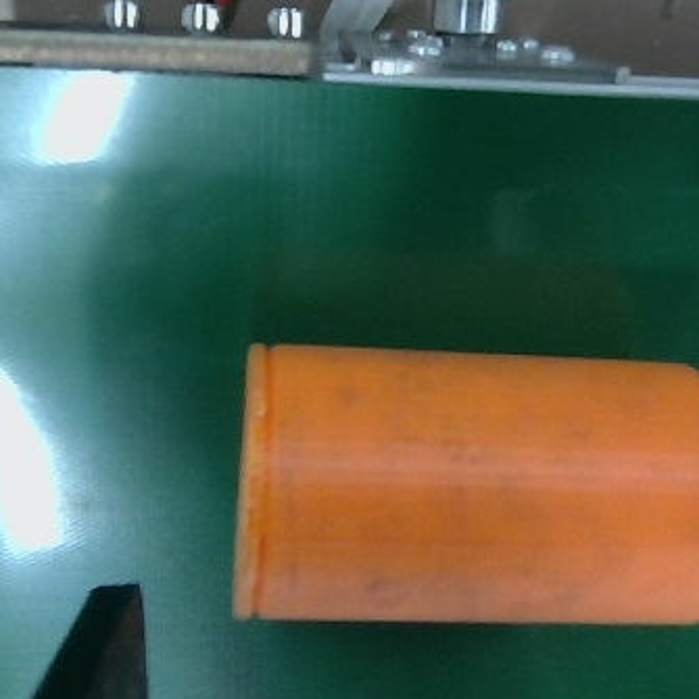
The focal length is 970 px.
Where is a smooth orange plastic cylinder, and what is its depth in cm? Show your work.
Pixel: (422, 485)
Edges: (487, 620), (498, 356)
Span in pixels = sqrt((498 - 487)^2 + (620 - 356)^2) = 264 px
Physical span: about 4.5 cm
Depth = focal length * physical span / span in pixels = 970 * 4.5 / 264 = 16.5 cm
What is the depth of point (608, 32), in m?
0.239
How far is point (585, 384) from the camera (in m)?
0.169
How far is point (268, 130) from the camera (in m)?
0.170
